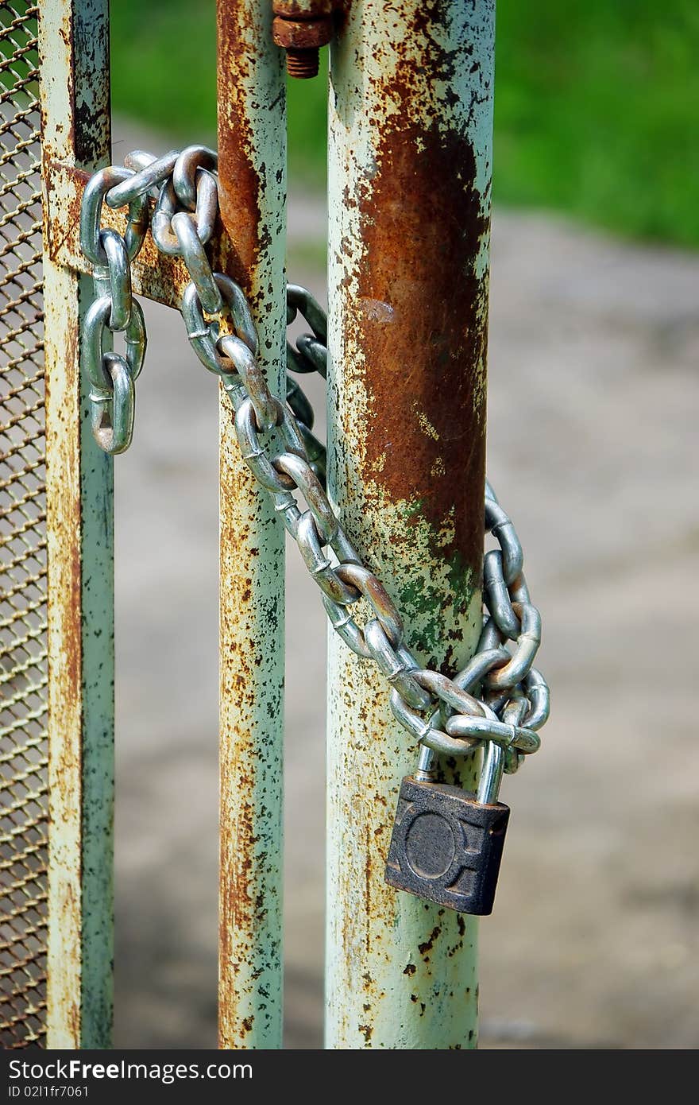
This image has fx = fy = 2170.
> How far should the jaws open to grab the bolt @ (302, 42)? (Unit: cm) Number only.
2.5
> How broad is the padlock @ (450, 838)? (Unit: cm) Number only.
5.3
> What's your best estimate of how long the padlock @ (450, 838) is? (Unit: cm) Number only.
8.3
